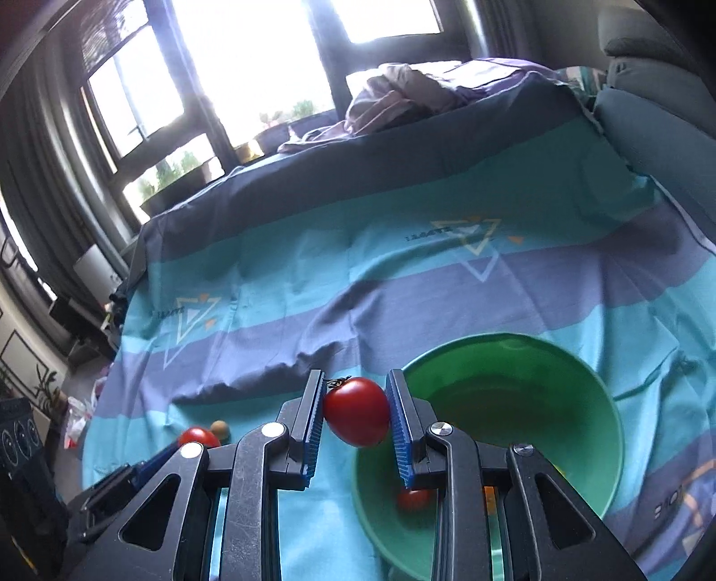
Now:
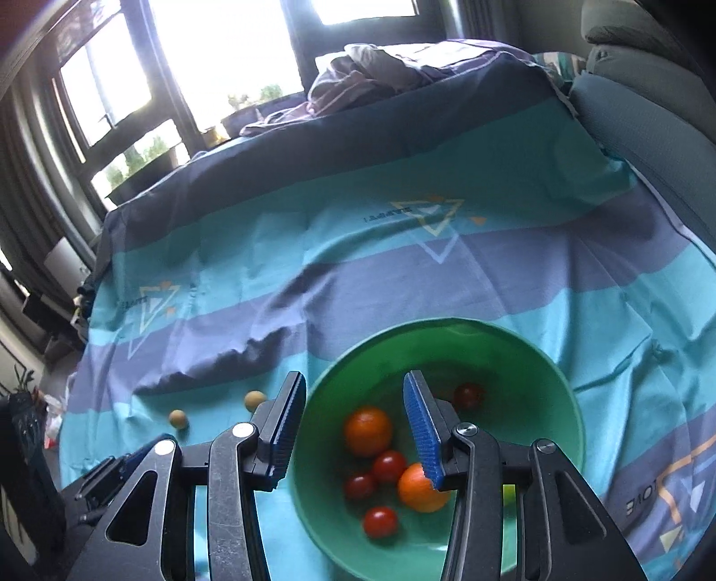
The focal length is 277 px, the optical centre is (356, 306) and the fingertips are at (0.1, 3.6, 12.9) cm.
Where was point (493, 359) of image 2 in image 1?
[540, 372]
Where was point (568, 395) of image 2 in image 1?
[609, 403]
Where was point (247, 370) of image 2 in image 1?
[297, 383]
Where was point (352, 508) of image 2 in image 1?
[404, 519]
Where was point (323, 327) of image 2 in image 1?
[372, 343]
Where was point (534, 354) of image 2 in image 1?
[579, 366]
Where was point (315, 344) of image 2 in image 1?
[366, 359]
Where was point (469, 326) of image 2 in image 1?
[518, 340]
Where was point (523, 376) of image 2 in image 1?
[568, 387]
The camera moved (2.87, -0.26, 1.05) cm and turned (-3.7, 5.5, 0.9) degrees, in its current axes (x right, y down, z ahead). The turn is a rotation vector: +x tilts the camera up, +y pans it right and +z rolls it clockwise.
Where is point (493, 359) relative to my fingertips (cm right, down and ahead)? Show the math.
In image 1: (540, 372)
Lens distortion: too large to triangulate
Depth by eye ≈ 21.4 cm
Right of the camera ≈ 11.8 cm
Down from the camera ≈ 4.6 cm
Offset = (right, down, depth) - fingertips = (11.8, 4.6, 21.4) - (0.1, 3.6, 12.9) = (11.7, 1.0, 8.5) cm
Between the fingers? no
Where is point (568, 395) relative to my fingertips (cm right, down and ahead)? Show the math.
In image 1: (609, 403)
Lens distortion: too large to triangulate
Depth by eye ≈ 14.0 cm
Right of the camera ≈ 14.4 cm
Down from the camera ≈ 6.0 cm
Offset = (right, down, depth) - fingertips = (14.4, 6.0, 14.0) - (0.1, 3.6, 12.9) = (14.3, 2.4, 1.1) cm
Between the fingers? no
